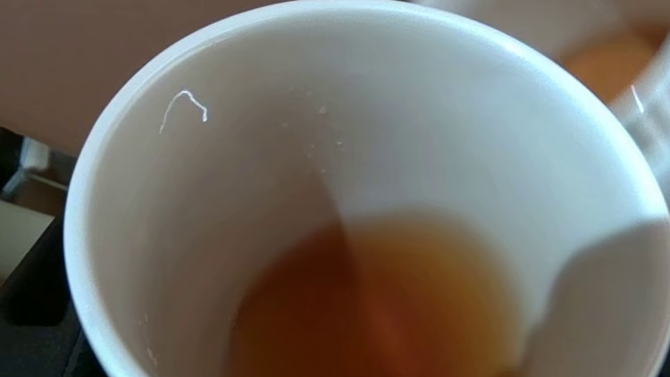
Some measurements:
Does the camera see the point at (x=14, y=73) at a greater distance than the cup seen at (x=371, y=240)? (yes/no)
yes
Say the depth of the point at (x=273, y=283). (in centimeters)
14.8 cm
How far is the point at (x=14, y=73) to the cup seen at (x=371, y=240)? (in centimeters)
36.0 cm
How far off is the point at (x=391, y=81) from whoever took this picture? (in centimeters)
12.0 cm
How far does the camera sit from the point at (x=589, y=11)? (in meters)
0.224 m
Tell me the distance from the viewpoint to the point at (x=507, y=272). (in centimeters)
12.8 cm
